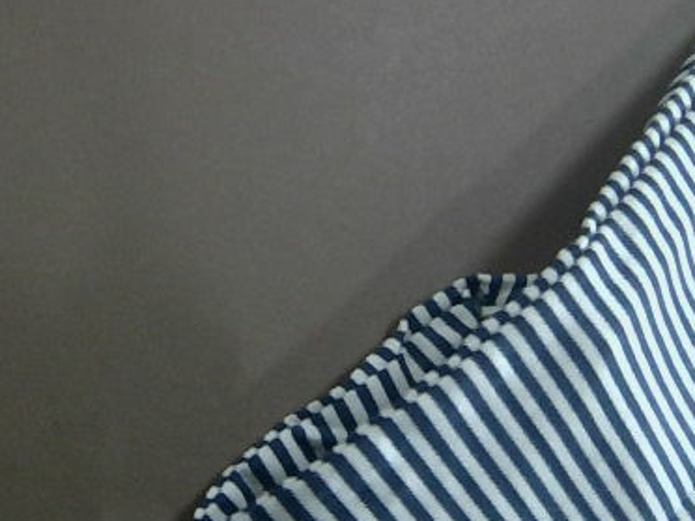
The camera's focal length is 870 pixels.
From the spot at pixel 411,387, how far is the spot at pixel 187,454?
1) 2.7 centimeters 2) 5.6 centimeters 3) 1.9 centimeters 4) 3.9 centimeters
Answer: 2) 5.6 centimeters
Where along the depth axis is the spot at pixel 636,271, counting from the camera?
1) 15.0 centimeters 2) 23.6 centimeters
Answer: 2) 23.6 centimeters
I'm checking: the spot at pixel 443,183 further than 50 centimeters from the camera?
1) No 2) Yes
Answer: 1) No
